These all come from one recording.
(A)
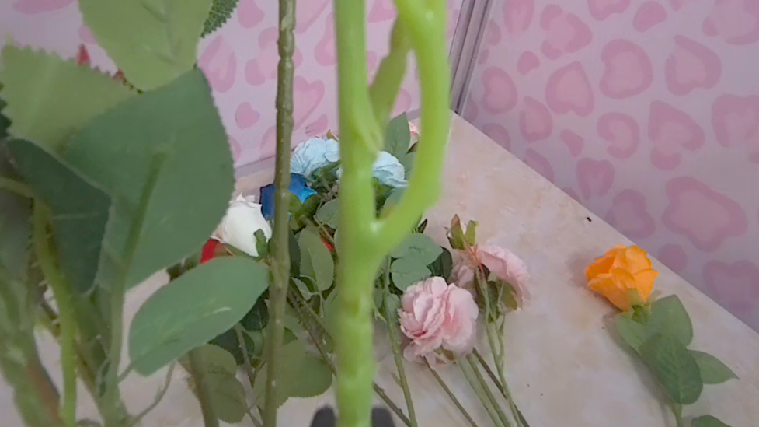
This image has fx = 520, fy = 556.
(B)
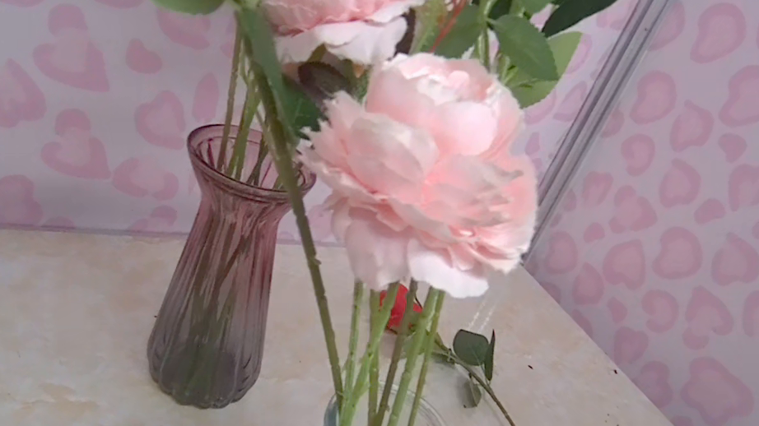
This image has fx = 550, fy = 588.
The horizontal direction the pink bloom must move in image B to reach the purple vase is left.
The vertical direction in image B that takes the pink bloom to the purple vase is down.
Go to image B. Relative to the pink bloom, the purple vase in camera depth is farther.
